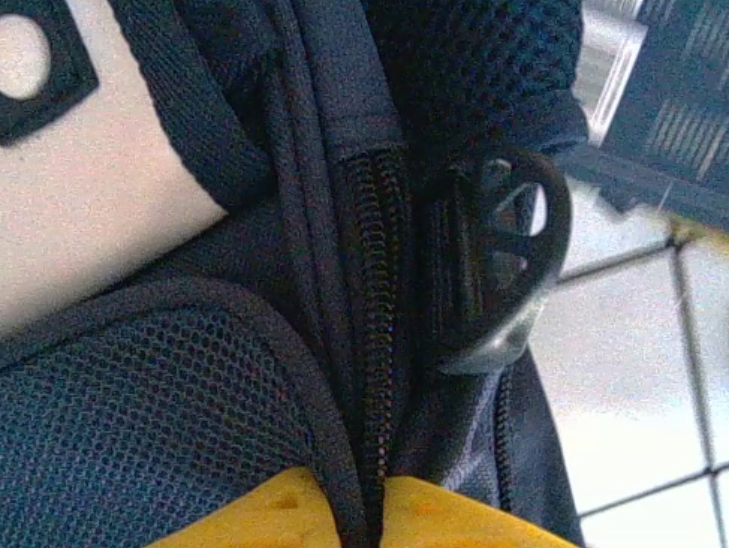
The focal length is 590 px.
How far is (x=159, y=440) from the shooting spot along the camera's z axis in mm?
111

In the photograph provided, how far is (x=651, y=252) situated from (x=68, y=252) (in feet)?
0.67

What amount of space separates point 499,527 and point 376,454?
0.02 metres

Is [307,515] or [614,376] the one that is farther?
[614,376]

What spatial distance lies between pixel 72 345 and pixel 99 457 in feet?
0.08

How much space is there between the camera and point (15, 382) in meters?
0.11

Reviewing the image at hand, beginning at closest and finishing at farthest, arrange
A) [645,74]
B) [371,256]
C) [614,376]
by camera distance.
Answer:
1. [371,256]
2. [645,74]
3. [614,376]

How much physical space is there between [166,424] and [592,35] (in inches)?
6.55

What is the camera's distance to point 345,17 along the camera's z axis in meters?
0.11

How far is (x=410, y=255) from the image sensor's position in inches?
4.12

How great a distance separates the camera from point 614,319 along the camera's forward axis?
0.763 ft

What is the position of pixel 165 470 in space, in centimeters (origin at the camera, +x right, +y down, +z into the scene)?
(-3.8, 3.8, 11.1)

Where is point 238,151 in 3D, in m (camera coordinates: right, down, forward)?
(-0.025, -0.024, 0.115)

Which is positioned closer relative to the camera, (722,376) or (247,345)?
(247,345)

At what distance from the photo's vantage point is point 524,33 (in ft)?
0.34

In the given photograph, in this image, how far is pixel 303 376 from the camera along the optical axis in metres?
0.09

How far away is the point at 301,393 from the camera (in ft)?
0.31
